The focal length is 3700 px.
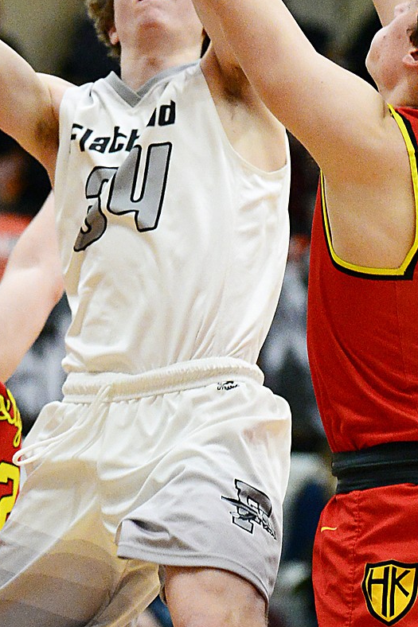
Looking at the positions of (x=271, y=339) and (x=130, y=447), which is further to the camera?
(x=271, y=339)

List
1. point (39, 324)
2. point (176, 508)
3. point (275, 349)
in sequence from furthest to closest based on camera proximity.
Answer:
point (275, 349), point (39, 324), point (176, 508)

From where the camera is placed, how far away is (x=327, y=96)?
24.0 ft

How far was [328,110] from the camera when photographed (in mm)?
7307

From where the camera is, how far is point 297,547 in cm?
2016

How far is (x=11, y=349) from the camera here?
9.90 meters

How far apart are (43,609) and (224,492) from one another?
689mm

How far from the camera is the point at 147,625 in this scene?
17.9m

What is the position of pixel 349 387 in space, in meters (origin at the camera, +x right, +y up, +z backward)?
(0.29, -0.15, -7.61)

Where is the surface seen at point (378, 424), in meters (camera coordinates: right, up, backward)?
(0.35, -0.23, -7.54)

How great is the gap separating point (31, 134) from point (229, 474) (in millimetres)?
1414

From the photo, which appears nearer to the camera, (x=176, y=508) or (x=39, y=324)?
(x=176, y=508)

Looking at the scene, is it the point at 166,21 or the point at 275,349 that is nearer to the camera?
the point at 166,21

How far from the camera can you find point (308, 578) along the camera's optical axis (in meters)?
19.1

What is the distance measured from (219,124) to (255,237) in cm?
29

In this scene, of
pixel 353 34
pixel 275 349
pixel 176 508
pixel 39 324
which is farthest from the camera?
pixel 353 34

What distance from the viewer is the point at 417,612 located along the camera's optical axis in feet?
23.9

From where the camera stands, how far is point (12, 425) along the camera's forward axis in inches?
363

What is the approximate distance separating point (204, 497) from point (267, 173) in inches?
42.8

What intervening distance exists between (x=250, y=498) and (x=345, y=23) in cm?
2767

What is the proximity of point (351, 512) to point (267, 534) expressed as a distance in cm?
52

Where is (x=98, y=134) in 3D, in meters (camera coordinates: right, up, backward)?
(-0.26, 0.42, -8.77)

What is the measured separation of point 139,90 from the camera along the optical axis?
8.94m
